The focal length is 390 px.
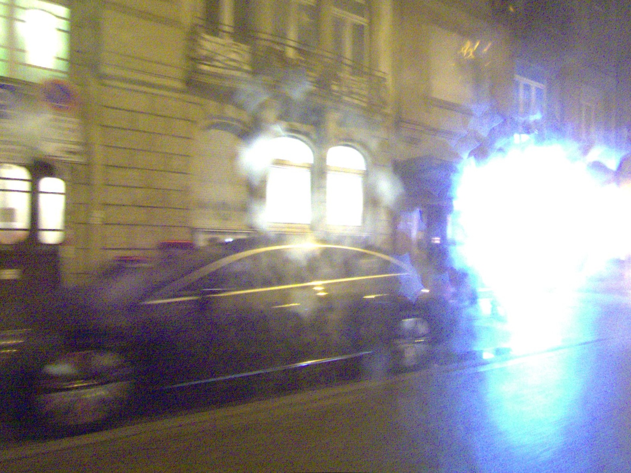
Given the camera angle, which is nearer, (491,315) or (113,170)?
(113,170)

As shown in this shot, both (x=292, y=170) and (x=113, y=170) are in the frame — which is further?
(x=292, y=170)

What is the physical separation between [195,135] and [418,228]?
5893 millimetres

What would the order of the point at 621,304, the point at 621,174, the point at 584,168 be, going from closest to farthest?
the point at 621,304, the point at 584,168, the point at 621,174

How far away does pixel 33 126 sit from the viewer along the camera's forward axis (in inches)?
187

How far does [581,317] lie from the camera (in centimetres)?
754

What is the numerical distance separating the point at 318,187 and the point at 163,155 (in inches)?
124

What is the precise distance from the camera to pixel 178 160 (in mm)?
7134

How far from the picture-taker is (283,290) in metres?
3.84

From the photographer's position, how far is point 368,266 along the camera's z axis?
4.34 meters

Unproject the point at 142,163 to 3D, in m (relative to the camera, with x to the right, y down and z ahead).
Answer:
(-2.98, -1.21, 6.87)

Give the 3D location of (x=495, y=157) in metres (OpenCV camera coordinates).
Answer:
(5.27, -2.22, 11.11)

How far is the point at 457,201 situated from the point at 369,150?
290 centimetres

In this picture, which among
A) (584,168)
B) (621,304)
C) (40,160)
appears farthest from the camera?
(584,168)

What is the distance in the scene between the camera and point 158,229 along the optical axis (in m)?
6.98

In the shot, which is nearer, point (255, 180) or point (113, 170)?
point (113, 170)

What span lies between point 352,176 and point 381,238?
160 cm

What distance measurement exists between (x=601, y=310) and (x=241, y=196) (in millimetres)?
8099

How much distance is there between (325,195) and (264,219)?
1.53 m

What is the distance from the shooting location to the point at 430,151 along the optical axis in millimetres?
9953

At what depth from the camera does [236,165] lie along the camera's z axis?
792 cm

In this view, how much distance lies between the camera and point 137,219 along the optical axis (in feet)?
22.4

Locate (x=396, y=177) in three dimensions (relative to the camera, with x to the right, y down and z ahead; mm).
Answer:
(1950, -1365, 9288)
